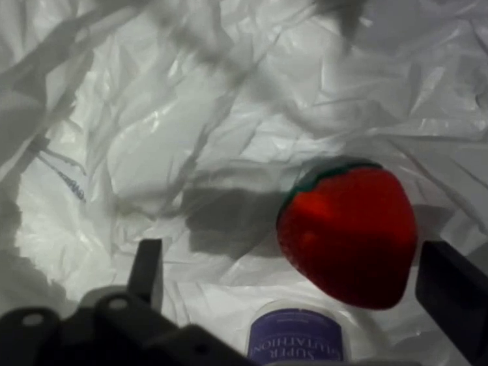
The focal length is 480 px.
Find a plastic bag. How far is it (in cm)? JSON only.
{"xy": [62, 105], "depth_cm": 17.3}
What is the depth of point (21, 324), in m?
0.10
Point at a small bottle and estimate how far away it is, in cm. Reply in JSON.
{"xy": [296, 333], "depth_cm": 19.2}
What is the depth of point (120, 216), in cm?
19.2
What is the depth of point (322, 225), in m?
0.15
